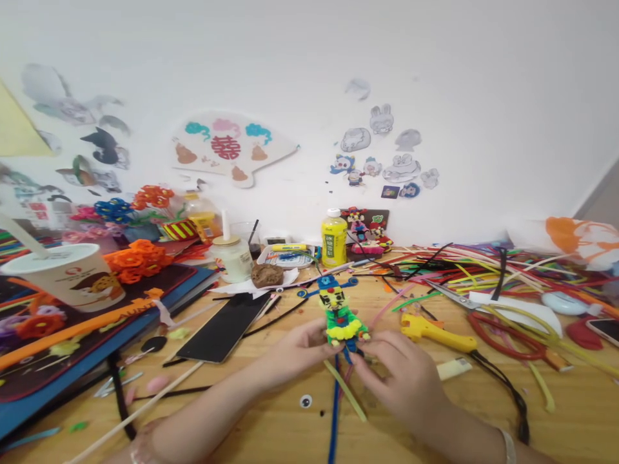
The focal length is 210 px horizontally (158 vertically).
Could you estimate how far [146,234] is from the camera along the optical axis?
685 mm

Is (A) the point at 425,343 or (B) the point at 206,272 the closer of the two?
(A) the point at 425,343

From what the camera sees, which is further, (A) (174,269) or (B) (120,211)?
(B) (120,211)

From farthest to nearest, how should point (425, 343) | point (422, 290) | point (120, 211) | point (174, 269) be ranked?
point (120, 211)
point (174, 269)
point (422, 290)
point (425, 343)

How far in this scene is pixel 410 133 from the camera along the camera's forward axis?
0.44 meters

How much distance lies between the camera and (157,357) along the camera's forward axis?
0.35m

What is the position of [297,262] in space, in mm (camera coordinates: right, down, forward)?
(-27, 111, 573)

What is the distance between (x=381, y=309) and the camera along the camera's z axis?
15.08 inches

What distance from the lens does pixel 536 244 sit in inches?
18.35

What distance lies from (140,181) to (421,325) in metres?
0.81

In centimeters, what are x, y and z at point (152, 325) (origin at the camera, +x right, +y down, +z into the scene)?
(-26.5, 21.4, 40.1)

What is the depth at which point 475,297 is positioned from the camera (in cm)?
37.2

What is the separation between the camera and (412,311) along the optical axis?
34.9 cm

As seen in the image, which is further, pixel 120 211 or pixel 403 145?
pixel 120 211

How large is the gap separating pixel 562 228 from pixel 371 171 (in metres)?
0.51

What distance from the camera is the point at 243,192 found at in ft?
1.98

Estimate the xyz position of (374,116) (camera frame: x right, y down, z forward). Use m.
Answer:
(0.144, -0.340, 0.434)

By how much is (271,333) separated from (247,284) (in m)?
0.16

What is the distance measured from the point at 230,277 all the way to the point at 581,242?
2.600ft

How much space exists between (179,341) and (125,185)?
22.82 inches

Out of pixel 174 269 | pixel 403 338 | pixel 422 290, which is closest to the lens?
pixel 403 338

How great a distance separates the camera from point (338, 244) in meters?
0.49

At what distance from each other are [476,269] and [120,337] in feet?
2.29
